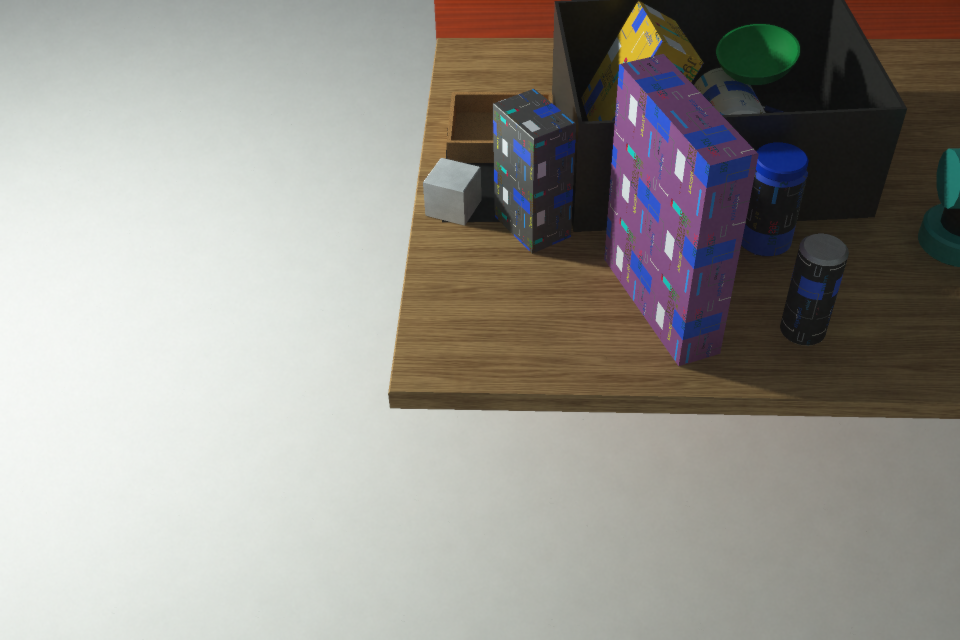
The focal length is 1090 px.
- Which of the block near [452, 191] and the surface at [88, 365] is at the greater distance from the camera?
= surface at [88, 365]
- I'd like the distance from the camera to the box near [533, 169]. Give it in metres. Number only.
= 1.31
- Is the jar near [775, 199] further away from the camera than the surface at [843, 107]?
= no
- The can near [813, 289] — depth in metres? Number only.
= 1.21
